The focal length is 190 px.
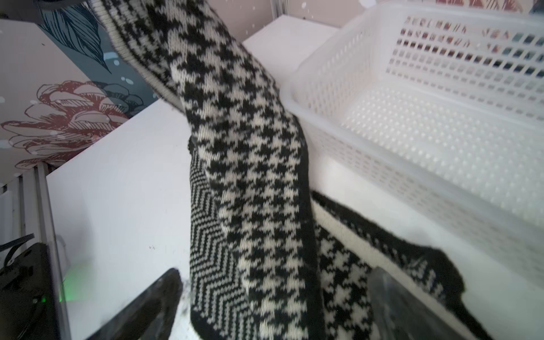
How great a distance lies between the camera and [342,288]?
0.200m

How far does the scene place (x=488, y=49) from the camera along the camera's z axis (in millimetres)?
255

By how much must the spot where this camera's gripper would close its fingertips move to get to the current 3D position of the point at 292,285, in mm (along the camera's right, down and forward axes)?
(19, 53, 86)

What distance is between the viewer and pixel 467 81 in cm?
28.5

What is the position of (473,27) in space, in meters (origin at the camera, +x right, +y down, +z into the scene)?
(0.271, -0.177, 0.255)

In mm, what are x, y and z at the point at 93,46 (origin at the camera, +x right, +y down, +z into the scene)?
(-358, -228, 381)

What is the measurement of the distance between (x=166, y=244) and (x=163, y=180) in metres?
0.106

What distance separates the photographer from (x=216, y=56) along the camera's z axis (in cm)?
16.4

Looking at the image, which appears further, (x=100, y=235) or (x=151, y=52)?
(x=100, y=235)

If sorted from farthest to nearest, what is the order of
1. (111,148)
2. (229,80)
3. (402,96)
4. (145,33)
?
1. (111,148)
2. (402,96)
3. (229,80)
4. (145,33)

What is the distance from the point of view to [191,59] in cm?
15.2

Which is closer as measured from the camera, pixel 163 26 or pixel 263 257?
pixel 163 26

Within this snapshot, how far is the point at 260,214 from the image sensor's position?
197 mm

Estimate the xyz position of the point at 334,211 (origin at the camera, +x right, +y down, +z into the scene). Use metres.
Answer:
(0.081, 0.051, 0.245)

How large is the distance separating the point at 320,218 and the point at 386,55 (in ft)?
0.952

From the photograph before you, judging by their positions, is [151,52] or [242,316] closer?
[151,52]

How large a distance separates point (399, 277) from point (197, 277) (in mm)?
224

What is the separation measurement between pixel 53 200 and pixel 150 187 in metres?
0.192

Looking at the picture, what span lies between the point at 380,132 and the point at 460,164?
0.344 feet

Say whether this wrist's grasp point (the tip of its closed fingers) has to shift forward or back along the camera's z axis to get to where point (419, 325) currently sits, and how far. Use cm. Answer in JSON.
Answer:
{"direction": "back", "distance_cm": 3.2}

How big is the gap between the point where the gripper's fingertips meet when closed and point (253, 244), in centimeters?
9.5

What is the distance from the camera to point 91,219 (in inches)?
12.11

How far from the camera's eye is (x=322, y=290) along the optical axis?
0.652ft

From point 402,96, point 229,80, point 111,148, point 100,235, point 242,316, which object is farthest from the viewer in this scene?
point 111,148

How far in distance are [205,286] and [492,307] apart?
0.287 meters

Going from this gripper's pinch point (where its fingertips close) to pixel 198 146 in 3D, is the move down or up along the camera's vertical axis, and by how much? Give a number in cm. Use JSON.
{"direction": "up", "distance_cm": 6.9}

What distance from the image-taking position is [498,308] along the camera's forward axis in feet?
0.584
